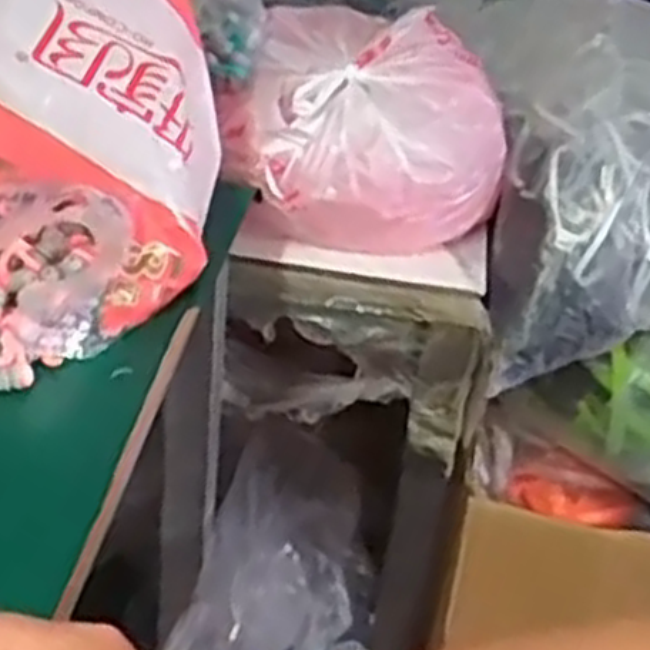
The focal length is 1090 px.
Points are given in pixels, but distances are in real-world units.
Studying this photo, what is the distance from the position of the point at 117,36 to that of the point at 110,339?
0.578 ft

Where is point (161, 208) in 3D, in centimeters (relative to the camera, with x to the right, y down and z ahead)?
(-9.2, -6.5, 60.9)

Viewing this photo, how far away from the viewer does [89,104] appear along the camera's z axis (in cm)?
58.6

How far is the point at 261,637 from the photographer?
3.132ft

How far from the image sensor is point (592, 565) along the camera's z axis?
3.061ft

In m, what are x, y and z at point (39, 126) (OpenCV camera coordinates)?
(-0.155, -0.107, 0.583)

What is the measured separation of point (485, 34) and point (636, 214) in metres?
0.347

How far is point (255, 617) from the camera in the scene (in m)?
0.945

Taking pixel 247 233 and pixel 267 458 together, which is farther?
pixel 267 458

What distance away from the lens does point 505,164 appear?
841mm

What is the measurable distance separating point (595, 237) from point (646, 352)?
0.393ft

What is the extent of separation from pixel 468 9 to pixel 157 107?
531 mm

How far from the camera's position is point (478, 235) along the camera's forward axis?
0.846 m

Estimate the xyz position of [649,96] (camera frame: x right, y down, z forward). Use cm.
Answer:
(26.0, -18.3, 86.9)

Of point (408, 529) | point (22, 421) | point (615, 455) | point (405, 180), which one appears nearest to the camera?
point (22, 421)

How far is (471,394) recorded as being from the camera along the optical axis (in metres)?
0.864

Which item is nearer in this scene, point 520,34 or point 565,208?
point 565,208

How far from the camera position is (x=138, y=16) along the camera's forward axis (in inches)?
25.00

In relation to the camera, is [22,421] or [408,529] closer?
[22,421]

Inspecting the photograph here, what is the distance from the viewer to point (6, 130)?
0.586 meters

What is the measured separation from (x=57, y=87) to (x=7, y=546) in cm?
24.7

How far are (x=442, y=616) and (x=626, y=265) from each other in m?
0.358

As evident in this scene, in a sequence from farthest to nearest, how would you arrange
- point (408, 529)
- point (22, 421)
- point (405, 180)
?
1. point (408, 529)
2. point (405, 180)
3. point (22, 421)
